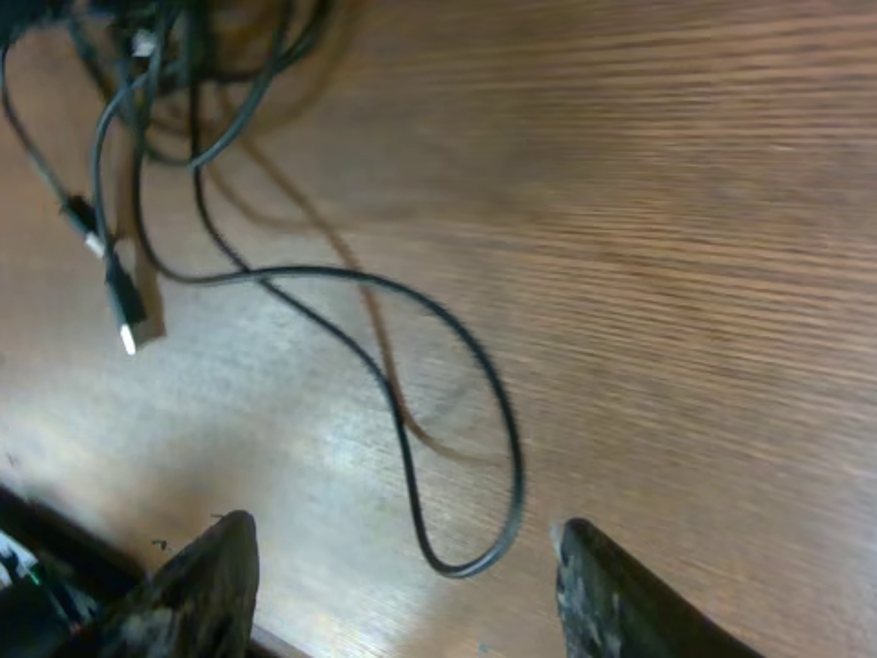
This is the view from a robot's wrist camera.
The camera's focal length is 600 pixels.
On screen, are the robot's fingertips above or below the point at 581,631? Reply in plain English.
In the photo, the robot's fingertips are above the point at 581,631.

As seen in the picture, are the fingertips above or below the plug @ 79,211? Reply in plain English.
The fingertips appear below the plug @ 79,211 in the picture.

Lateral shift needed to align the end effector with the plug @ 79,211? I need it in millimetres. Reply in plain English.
The side offset from the fingertips to the plug @ 79,211 works out to 162 millimeters left.

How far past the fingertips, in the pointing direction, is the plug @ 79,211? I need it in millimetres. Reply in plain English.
Counting only the direction the gripper points, the plug @ 79,211 is ahead of the jaw tips by 208 millimeters.

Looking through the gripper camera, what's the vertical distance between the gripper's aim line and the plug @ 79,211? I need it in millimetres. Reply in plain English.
In the wrist camera image, the vertical offset of the plug @ 79,211 from the gripper's pointing line is 4 millimeters up.

